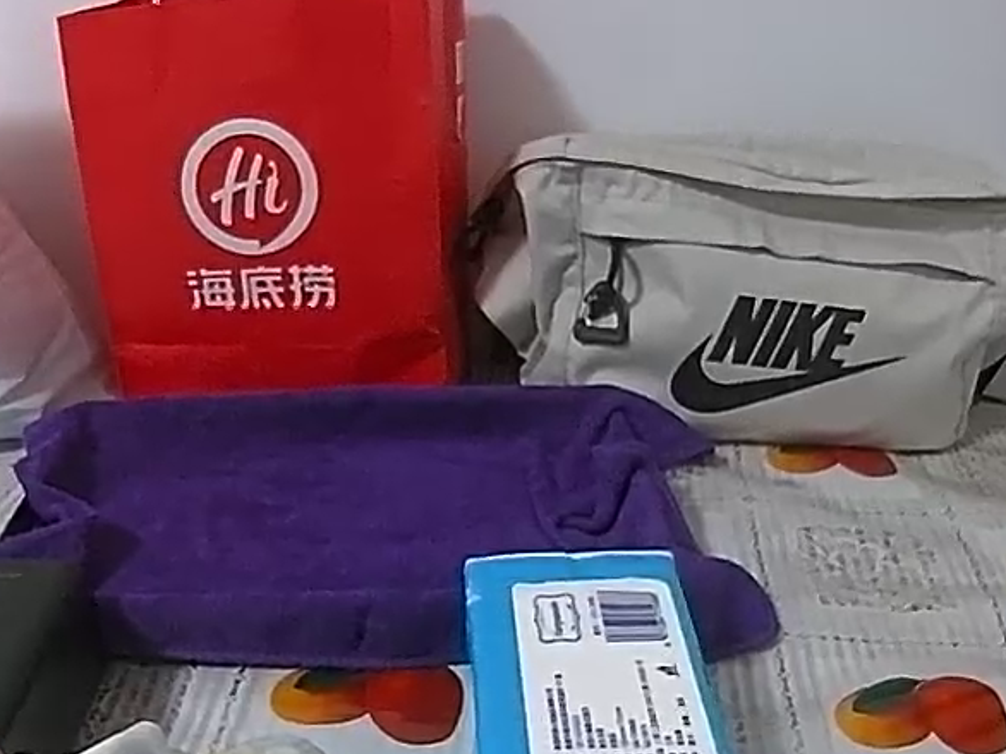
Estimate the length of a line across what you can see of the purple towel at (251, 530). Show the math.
Actual size: about 34.6 cm
Opposite edges: (2, 537), (683, 518)
Apparent size = sqrt((683 - 2)^2 + (537 - 518)^2) = 681 px
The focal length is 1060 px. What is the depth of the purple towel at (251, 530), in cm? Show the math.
Depth = focal length * actual size / apparent size = 1060 * 34.6 / 681 = 53.9 cm
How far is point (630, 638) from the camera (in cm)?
39.6
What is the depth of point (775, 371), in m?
0.606
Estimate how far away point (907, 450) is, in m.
0.635
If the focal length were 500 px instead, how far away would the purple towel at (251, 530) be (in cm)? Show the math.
Depth = focal length * actual size / apparent size = 500 * 34.6 / 681 = 25.4 cm
